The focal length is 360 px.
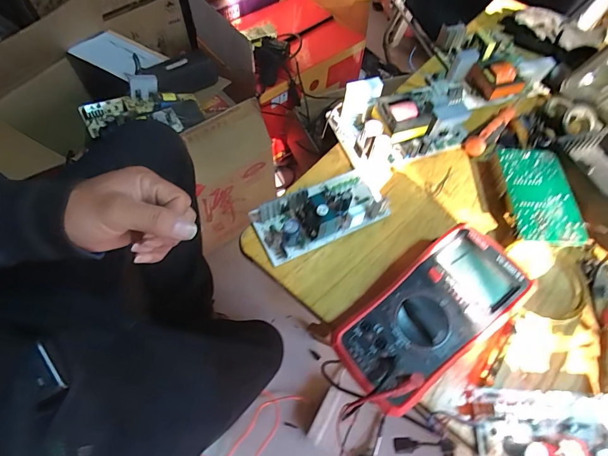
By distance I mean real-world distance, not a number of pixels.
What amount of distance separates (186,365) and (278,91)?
0.67m

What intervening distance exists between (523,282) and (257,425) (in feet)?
2.20

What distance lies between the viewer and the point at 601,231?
413mm

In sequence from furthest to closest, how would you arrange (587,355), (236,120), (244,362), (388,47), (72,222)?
1. (388,47)
2. (236,120)
3. (244,362)
4. (587,355)
5. (72,222)

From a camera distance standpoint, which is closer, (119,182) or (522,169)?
(119,182)

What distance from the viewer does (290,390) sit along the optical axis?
2.659 ft

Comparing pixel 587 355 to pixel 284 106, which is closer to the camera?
pixel 587 355

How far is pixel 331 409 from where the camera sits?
0.78 meters

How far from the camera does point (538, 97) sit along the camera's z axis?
1.712 feet

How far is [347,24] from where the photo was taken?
100.9cm

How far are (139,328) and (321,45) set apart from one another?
882mm

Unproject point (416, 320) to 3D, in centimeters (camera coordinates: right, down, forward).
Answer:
(9.9, 8.2, 31.9)

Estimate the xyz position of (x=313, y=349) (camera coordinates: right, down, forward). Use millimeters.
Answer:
(22, 294, 875)

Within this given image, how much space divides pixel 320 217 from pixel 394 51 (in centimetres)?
116.4

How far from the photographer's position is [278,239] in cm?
39.2

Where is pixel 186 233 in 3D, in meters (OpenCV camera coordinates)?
(-0.103, 0.005, 0.318)

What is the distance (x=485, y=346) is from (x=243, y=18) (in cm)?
102.0

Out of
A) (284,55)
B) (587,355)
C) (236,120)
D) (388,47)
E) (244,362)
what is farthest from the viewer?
(388,47)

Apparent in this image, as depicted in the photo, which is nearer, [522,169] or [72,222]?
[72,222]

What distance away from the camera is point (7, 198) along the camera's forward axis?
293 millimetres

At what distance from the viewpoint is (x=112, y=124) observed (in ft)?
2.17

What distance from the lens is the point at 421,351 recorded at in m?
0.31

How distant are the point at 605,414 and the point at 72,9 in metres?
1.19
